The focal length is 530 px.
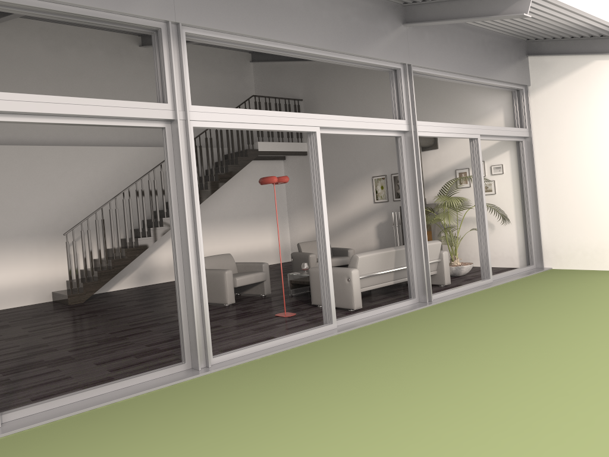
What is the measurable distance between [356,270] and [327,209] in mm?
6191

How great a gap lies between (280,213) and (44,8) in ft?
33.1

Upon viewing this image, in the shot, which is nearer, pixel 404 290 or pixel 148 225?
pixel 404 290

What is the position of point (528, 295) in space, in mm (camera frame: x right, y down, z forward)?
(2853, 1112, 6714)

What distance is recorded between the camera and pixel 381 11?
6434mm

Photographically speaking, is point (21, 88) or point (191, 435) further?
point (21, 88)

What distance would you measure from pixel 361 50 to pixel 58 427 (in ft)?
15.8

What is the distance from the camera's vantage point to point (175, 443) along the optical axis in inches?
125

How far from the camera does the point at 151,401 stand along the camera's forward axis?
3.95 metres

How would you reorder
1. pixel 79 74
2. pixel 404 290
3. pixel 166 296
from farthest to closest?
pixel 79 74
pixel 166 296
pixel 404 290

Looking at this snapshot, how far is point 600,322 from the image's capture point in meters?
5.09

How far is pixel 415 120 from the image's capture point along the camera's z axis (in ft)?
22.2

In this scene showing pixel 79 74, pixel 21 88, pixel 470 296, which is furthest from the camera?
pixel 79 74

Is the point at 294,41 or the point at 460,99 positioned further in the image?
the point at 460,99

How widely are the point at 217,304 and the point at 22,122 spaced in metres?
4.70

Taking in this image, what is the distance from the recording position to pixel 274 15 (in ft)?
17.5

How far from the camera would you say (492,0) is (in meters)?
5.83

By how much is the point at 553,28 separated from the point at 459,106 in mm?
2510

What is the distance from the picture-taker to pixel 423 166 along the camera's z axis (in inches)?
417

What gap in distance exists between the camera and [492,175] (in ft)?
31.0

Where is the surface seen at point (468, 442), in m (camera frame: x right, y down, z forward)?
(0.89, 1.27, 2.86)

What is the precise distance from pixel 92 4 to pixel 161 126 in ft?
3.57

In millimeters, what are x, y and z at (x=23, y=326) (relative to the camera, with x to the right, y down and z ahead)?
(-4052, 1713, 7599)
